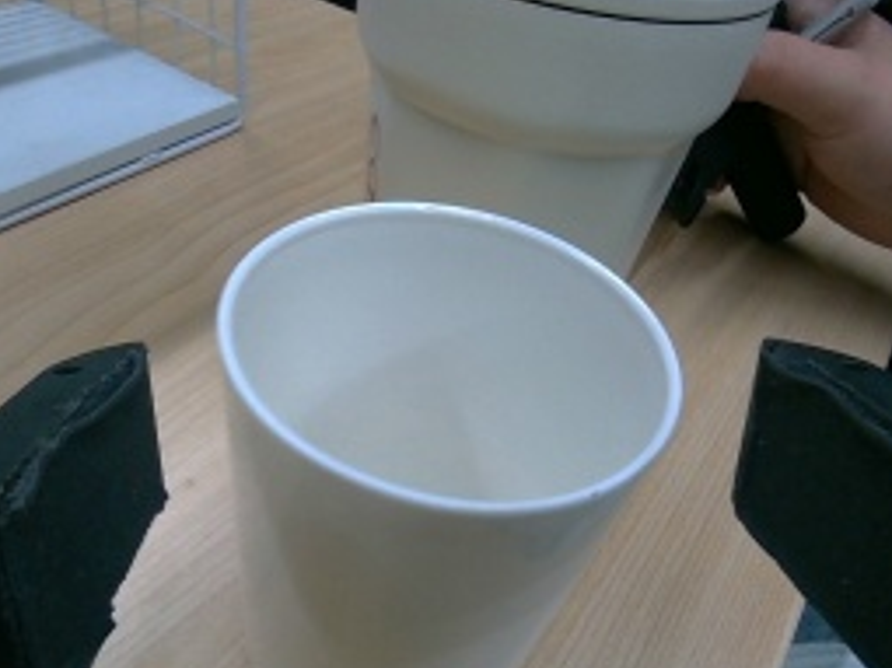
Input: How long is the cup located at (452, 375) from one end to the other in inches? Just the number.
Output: 4.1
